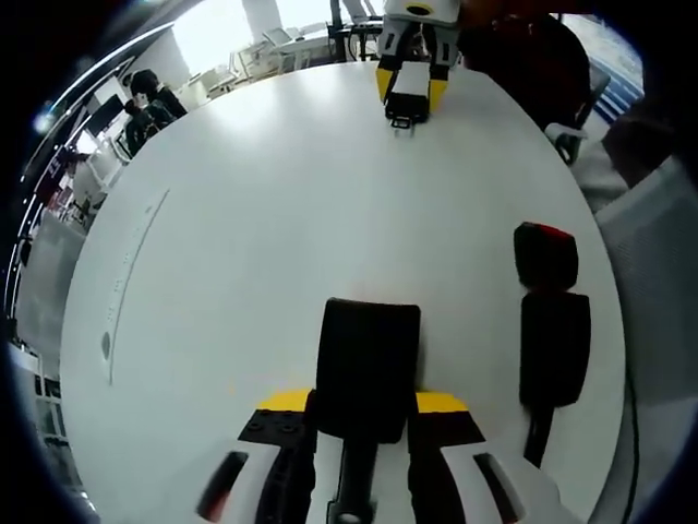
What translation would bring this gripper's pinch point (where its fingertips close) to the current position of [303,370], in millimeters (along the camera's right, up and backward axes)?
(-41, -4, -27)

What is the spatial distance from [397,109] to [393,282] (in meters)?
0.208

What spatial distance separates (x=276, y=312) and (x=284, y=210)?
0.094m

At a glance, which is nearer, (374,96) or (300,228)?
(300,228)

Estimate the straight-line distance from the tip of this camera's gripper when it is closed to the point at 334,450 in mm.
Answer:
57

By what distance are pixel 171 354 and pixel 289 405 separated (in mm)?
165

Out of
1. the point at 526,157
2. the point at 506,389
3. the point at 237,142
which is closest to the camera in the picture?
the point at 506,389

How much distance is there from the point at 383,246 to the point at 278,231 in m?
0.090

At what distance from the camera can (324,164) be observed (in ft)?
0.700

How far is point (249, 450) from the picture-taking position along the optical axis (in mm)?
50

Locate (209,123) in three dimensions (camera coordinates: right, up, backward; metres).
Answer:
(-0.318, 0.325, -0.331)

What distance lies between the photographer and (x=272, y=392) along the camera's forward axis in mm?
138

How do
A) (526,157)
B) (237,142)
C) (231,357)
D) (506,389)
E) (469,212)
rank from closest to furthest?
(506,389)
(231,357)
(469,212)
(526,157)
(237,142)

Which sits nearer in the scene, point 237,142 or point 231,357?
point 231,357

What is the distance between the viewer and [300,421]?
0.236ft

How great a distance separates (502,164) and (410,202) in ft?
0.420

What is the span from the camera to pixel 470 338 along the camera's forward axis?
5.44 inches

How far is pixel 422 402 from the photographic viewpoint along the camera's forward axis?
87mm

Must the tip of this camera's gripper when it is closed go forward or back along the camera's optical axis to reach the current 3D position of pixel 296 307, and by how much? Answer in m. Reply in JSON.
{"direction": "forward", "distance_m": 0.044}

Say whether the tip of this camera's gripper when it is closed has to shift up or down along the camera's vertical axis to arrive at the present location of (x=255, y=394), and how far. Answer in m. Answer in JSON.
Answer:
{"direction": "down", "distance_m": 0.025}

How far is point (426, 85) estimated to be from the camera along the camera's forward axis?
28.2cm

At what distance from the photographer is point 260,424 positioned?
6.7 cm

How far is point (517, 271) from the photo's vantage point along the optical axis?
14.9 centimetres

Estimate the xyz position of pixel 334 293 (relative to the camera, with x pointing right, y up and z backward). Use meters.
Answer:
(-0.018, -0.011, -0.161)

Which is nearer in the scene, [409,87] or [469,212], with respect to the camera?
[469,212]

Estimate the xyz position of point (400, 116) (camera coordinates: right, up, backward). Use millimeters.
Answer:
(48, 188, -220)

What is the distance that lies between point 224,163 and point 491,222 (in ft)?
1.064
